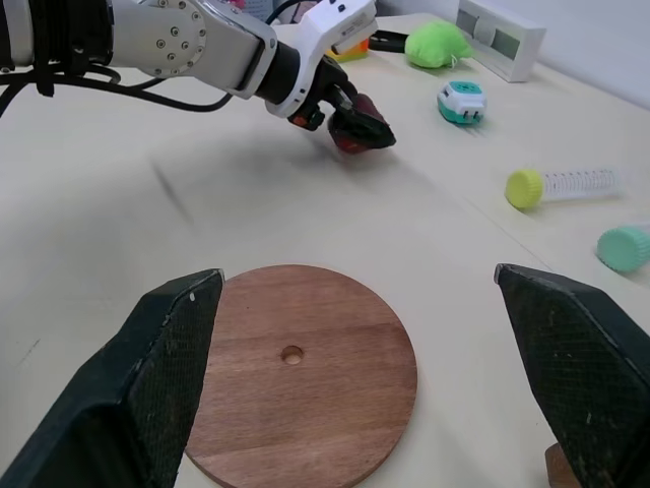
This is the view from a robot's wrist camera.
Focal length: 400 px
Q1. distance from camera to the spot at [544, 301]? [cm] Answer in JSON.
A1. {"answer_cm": 8.1}

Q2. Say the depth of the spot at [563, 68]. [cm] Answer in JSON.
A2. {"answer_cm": 63.7}

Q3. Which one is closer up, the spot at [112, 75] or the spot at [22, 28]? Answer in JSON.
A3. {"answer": "spot at [22, 28]"}

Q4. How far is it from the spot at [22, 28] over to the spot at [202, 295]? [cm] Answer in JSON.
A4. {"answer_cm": 22.7}

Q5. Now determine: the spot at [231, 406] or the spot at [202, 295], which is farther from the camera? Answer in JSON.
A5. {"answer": "spot at [231, 406]"}

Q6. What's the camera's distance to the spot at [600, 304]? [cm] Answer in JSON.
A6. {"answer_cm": 7.1}

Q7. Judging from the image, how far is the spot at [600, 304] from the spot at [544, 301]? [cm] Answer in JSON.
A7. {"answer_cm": 1.1}

